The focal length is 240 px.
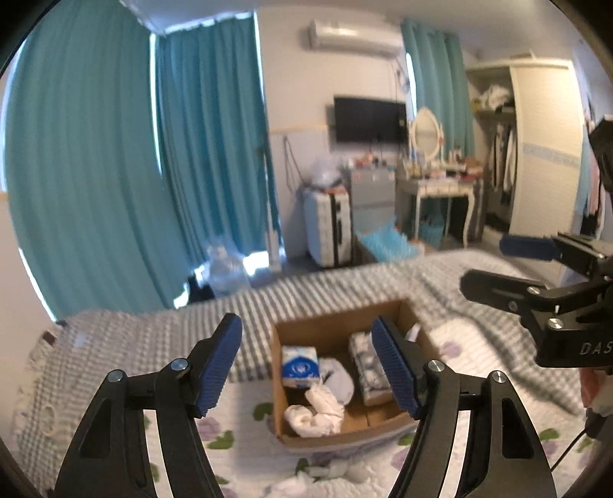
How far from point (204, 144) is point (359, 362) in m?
1.978

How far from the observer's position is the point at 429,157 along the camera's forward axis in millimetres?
1908

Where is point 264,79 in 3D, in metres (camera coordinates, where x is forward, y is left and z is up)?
(1.526, 0.324, 1.466)

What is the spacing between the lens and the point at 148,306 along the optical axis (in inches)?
45.27

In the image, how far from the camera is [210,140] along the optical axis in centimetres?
166.5

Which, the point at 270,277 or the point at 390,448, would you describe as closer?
the point at 390,448

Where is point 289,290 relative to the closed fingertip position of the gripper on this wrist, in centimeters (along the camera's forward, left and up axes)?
(42.0, 3.4, -4.3)

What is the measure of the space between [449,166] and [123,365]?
2526 millimetres

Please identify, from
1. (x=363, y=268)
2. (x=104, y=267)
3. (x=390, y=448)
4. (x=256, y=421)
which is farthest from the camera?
(x=104, y=267)

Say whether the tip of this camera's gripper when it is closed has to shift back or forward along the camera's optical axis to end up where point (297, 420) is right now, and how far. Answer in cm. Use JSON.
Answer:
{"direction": "forward", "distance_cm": 7.1}

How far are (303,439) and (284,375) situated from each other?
4.08 inches

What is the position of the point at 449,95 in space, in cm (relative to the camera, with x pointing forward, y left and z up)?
(163.0, -148.2, 164.7)

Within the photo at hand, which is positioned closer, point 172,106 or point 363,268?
point 363,268

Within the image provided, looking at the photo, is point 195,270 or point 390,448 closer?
point 390,448

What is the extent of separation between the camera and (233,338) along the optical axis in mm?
100

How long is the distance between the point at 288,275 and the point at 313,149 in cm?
106.9

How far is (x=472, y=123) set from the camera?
176.7 cm

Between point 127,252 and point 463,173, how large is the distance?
8.791 ft

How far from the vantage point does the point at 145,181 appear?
51.03 inches

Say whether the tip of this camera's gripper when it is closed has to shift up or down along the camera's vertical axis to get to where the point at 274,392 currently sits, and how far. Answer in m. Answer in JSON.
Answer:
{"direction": "down", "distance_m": 0.119}

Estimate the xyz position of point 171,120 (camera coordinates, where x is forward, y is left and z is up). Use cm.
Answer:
(148.8, 109.6, 113.1)

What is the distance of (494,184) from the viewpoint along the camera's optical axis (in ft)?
6.059

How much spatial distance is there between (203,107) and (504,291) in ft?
6.926

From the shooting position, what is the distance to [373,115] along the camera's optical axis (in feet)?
5.610

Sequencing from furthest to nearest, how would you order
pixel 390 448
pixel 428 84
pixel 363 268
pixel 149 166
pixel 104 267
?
pixel 428 84
pixel 149 166
pixel 104 267
pixel 363 268
pixel 390 448

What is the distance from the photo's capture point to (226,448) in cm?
24.5

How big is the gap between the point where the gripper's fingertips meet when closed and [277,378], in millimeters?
183
